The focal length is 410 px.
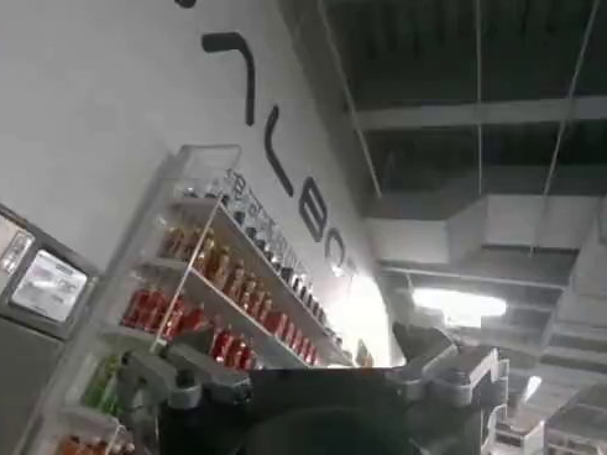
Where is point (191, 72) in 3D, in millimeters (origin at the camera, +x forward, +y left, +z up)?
(2136, 592, 812)

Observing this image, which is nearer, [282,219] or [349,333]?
[282,219]

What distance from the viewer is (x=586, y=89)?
10.877ft

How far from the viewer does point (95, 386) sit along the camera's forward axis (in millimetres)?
1631

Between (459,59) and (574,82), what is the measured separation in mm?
990

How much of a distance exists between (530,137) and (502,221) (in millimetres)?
1179

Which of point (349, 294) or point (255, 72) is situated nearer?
point (255, 72)

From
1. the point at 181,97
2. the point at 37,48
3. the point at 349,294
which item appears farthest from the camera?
the point at 349,294

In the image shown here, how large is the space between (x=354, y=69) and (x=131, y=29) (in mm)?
2955

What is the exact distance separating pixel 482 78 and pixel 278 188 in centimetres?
216.2

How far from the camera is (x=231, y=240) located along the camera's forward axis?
204.2 cm

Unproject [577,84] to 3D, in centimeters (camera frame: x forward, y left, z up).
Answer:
(335.5, -219.4, 114.1)

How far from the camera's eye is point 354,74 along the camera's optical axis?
170.10 inches

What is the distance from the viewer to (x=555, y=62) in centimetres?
349.9

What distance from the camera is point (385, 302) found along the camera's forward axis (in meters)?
6.590

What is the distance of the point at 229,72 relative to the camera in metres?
2.451

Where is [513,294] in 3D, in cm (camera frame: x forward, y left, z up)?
(614.8, -311.3, -100.0)

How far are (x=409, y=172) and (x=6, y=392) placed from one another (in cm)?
504.0

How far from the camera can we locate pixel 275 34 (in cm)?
291.4

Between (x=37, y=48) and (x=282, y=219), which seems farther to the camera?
(x=282, y=219)

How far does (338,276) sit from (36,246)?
398.8cm

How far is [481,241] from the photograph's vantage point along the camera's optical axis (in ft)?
18.113

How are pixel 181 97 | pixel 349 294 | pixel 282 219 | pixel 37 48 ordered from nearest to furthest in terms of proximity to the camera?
pixel 37 48, pixel 181 97, pixel 282 219, pixel 349 294
